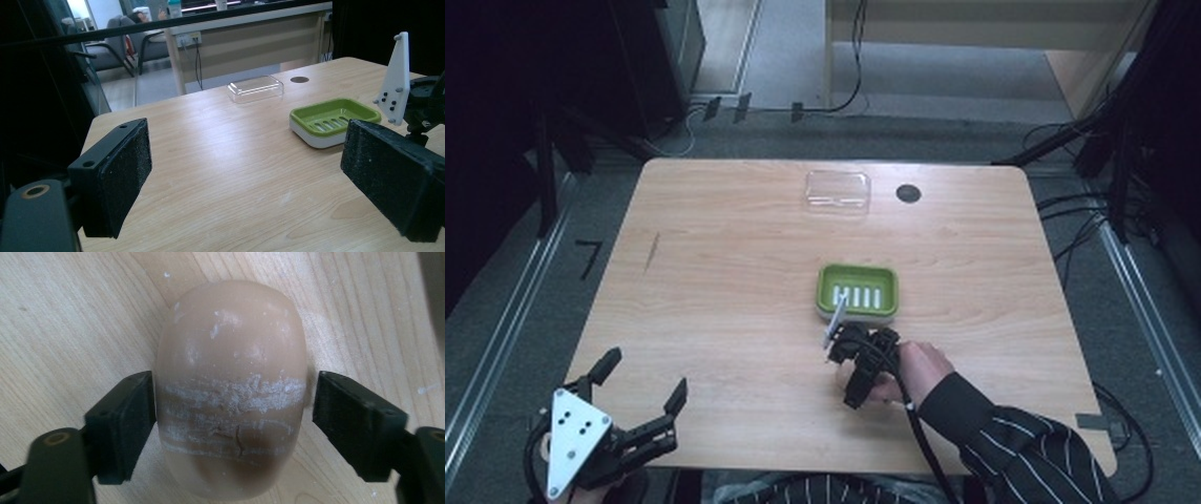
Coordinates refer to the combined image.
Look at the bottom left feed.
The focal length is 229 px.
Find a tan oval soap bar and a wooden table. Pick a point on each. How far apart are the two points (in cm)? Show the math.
Tan oval soap bar: at (231, 357), depth ≈ 6.8 cm
Wooden table: at (63, 315), depth ≈ 9.7 cm
Gap in the image plane ≈ 7.4 cm
Depth gap = 9.7 - 6.8 = 2.9 cm
Total distance = √(gap in the image plane² + depth gap²) = √(7.4² + 2.9²) = 7.9 cm
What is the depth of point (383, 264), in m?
0.091
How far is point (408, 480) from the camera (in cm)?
6.1
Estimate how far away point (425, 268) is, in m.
0.091
